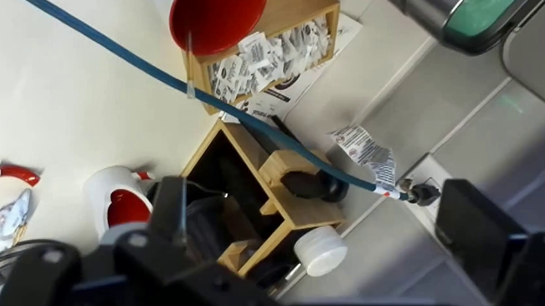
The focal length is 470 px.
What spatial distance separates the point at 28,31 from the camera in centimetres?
42.0

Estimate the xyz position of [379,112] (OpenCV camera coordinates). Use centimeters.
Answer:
(15.2, -5.9, 70.4)

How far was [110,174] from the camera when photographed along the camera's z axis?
0.622 m

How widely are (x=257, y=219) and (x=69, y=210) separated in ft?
0.885

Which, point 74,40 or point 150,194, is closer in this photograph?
point 74,40

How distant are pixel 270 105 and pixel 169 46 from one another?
21.8 centimetres

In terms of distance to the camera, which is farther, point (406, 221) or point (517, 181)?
point (406, 221)

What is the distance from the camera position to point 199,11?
0.422 metres

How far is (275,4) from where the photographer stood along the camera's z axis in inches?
20.80

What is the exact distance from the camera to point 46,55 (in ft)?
1.476

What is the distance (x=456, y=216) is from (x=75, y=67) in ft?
1.419

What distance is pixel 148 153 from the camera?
0.656 m

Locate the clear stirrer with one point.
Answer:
(189, 83)

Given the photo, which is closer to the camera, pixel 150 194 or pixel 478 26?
pixel 478 26

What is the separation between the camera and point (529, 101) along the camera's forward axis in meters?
0.597

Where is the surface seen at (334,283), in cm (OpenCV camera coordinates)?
(8.9, 19.1, 71.1)

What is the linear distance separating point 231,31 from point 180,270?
1.158 ft

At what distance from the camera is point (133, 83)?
1.782 ft
